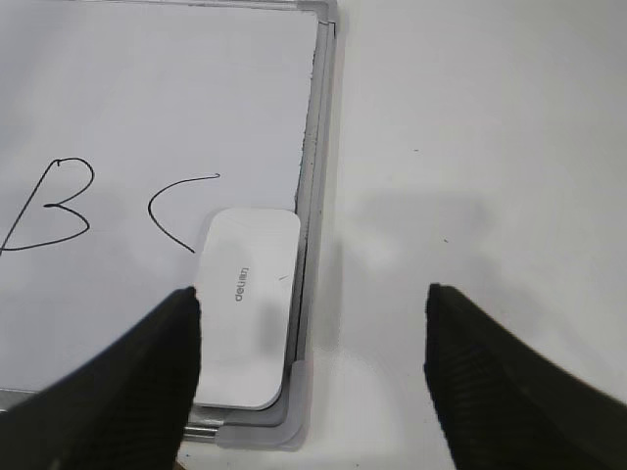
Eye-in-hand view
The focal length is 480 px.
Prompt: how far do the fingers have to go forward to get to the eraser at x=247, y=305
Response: 145 mm

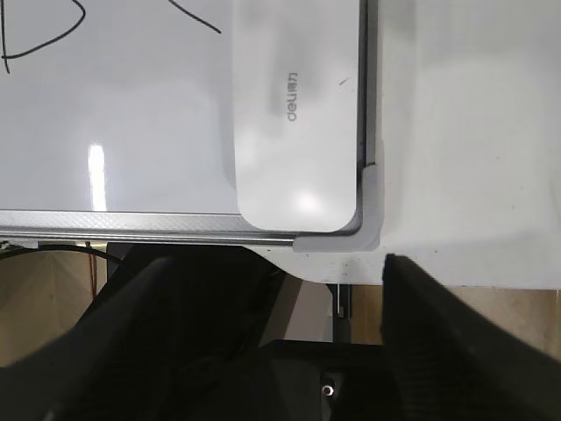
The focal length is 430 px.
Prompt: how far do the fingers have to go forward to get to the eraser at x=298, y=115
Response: 106 mm

